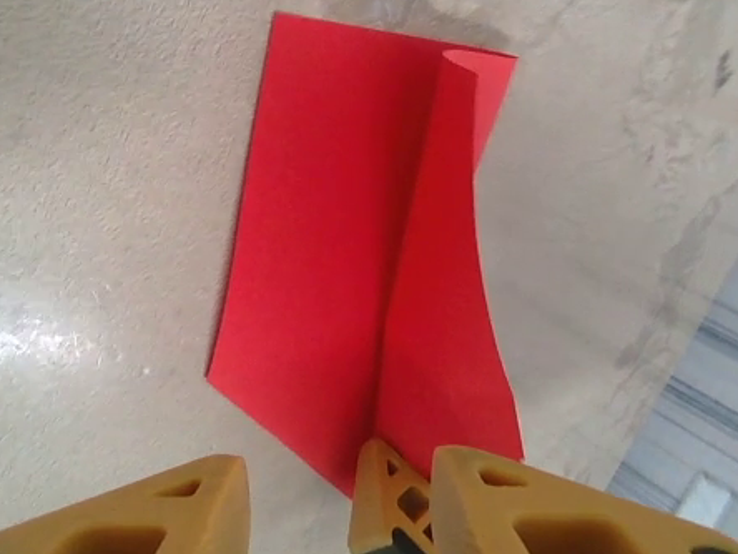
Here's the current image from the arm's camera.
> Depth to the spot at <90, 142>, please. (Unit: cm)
12.4 centimeters
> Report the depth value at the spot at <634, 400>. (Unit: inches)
23.9 inches
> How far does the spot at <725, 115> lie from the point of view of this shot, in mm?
407 millimeters
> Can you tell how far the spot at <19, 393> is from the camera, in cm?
14.0 centimeters
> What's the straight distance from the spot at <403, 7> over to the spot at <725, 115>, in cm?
32.0 centimeters
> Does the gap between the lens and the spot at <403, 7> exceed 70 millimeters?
Yes
